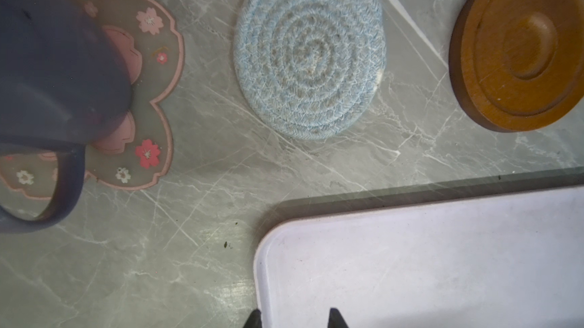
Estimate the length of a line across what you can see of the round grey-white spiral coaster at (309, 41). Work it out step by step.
Actual size ≈ 10.3 cm
Edge pixels: (235, 67), (384, 67)
Apparent size = 384 − 235 = 149 px
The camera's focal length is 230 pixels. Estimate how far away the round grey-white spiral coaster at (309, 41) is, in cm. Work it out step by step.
Distance from the camera = focal length × actual size / apparent size = 230 × 10.3 / 149 = 15.9 cm
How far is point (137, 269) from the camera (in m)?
0.176
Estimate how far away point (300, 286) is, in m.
0.184
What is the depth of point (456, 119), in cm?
17.4
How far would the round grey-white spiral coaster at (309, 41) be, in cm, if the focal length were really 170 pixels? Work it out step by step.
Distance from the camera = focal length × actual size / apparent size = 170 × 10.3 / 149 = 11.8 cm
